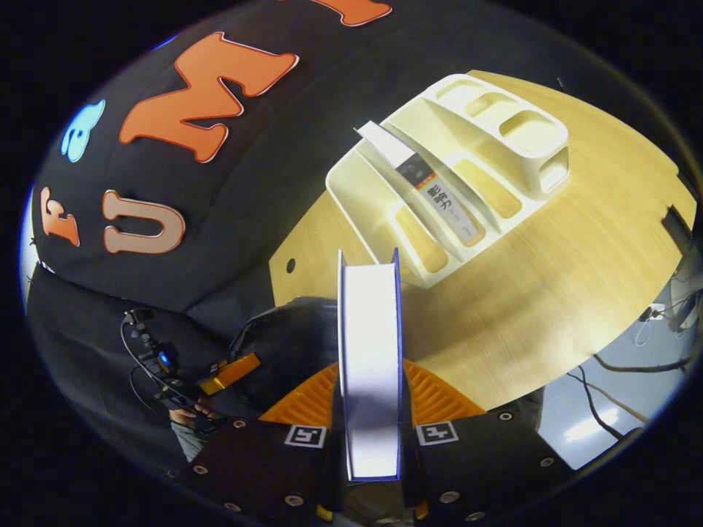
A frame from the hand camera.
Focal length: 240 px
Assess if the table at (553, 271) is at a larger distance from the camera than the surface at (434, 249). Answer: No.
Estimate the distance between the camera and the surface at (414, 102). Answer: 292 mm.
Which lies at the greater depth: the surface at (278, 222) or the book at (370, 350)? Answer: The surface at (278, 222).
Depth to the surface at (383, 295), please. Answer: 121 mm.
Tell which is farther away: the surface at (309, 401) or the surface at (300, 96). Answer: The surface at (300, 96).
